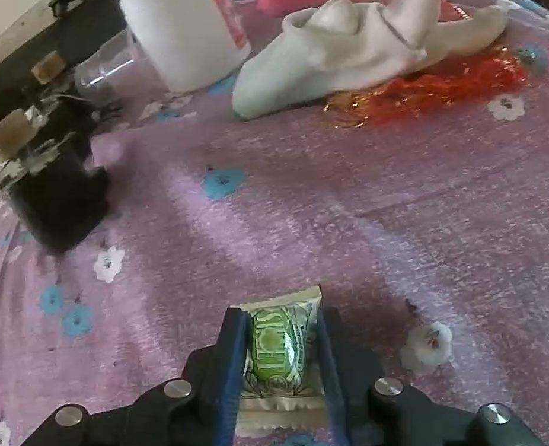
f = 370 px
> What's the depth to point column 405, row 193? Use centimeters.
14.4 centimeters
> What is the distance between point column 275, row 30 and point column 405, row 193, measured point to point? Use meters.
0.230 meters
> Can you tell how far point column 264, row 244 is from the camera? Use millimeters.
148 millimeters
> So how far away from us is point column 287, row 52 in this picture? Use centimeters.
17.4 centimeters
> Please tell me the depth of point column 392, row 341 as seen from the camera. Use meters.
0.109 meters
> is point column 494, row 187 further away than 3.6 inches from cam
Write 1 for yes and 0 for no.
1
